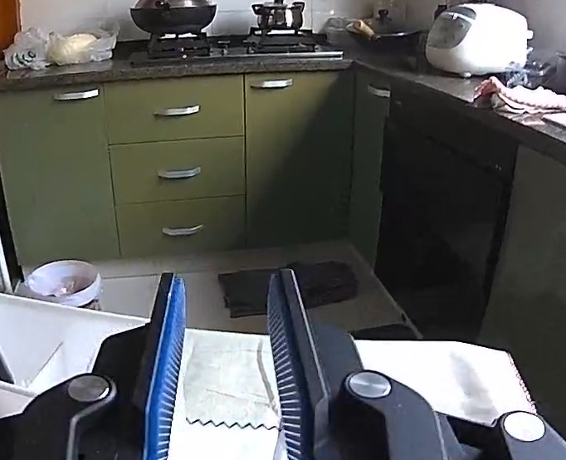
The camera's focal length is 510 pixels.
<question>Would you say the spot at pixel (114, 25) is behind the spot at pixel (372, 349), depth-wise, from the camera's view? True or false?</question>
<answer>True</answer>
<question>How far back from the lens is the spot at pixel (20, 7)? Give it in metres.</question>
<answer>Relative to the camera, the spot at pixel (20, 7) sits at a depth of 1.78 metres.</answer>
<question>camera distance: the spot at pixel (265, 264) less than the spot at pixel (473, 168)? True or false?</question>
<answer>False</answer>
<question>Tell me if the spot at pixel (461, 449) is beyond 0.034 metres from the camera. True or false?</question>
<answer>True</answer>
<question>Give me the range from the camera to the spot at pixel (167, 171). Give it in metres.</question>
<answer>Looking through the camera, the spot at pixel (167, 171) is about 1.70 metres away.</answer>
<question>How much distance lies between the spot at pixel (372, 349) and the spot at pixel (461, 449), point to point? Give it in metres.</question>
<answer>The straight-line distance between the spot at pixel (372, 349) and the spot at pixel (461, 449) is 0.40 metres.</answer>
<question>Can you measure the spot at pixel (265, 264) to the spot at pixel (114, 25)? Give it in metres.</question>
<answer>The 3D distance between the spot at pixel (265, 264) and the spot at pixel (114, 25) comes to 1.16 metres.</answer>
